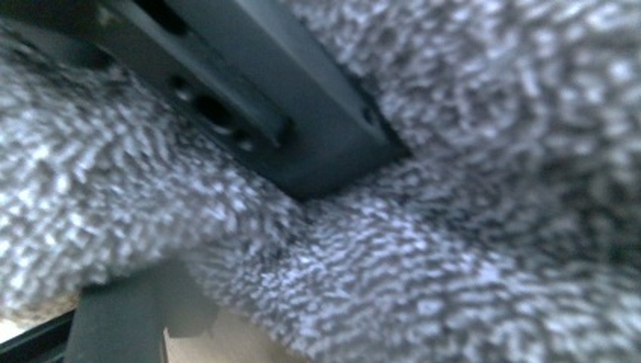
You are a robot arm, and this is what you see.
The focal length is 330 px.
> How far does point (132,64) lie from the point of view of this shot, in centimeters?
3.9 centimeters
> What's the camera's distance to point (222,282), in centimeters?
6.4 centimeters
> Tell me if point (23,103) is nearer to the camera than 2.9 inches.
yes
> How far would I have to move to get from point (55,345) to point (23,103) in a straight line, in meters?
0.044 meters
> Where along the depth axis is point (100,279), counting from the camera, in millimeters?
60 millimeters
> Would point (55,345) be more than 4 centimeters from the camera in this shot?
yes
